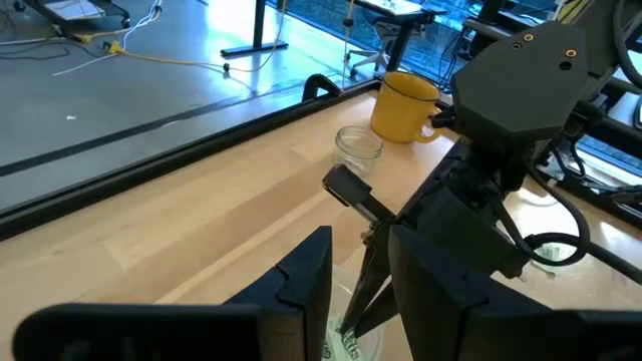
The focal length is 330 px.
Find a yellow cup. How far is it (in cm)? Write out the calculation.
Location: (408, 94)
Edge pixels: (404, 143), (406, 73)
Size in pixels = sqrt((406 - 404)**2 + (143 - 73)**2) = 70 px
True size ~ 12.7 cm
Distance from the camera = focal length * true size / size in pixels = 330 * 12.7 / 70 = 59.9 cm
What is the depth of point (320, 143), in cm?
54.3
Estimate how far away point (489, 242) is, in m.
0.19
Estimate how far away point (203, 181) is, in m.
0.42
